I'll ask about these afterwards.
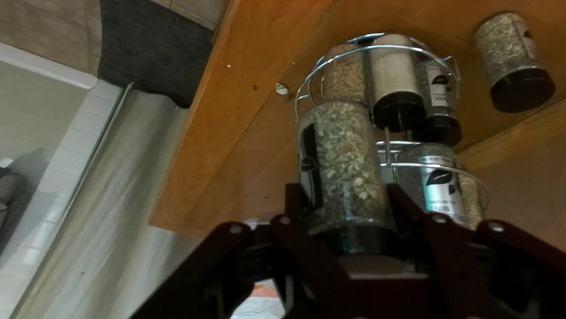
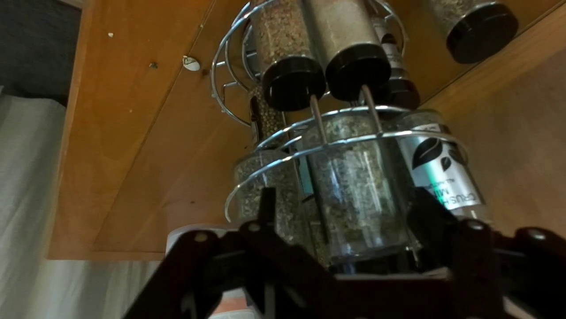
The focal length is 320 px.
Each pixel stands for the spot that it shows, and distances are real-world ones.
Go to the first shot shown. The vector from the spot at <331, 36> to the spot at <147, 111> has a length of 1.307m.
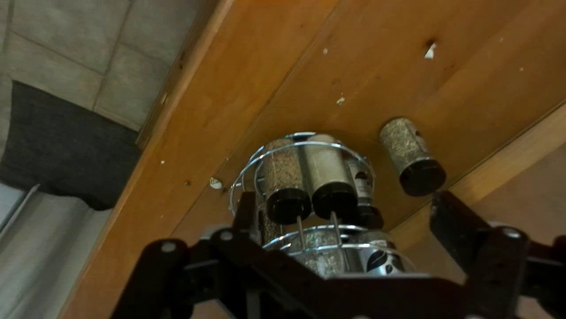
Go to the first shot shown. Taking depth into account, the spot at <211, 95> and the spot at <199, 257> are 0.352m apart.
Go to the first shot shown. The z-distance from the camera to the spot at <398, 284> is 0.093m.
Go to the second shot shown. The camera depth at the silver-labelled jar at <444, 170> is 0.171m.
